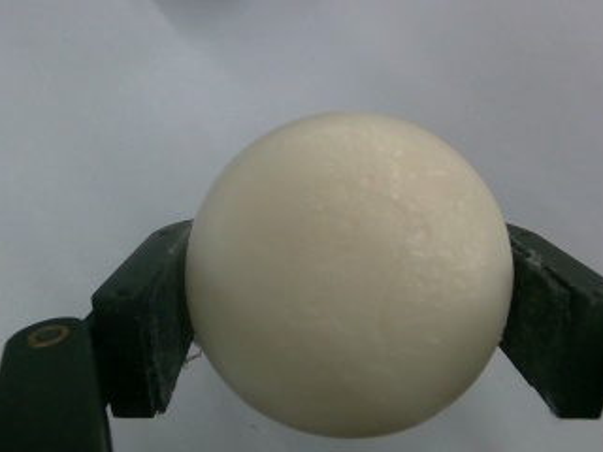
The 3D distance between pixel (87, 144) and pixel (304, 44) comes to 9.7 cm.
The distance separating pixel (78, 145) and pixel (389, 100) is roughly 12.6 cm.
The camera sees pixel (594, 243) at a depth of 15.1 cm.
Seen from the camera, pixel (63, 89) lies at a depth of 16.9 cm.
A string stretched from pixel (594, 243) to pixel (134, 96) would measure 18.8 cm.
